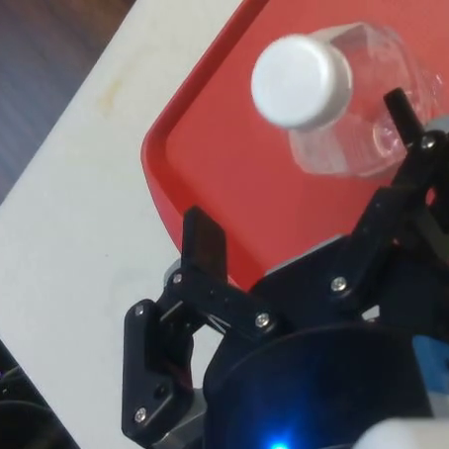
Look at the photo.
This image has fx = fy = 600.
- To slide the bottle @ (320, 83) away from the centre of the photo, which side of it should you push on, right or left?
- Left.
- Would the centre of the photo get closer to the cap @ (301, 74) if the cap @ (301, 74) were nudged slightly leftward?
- Yes.
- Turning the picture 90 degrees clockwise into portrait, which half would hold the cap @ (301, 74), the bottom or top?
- Bottom.
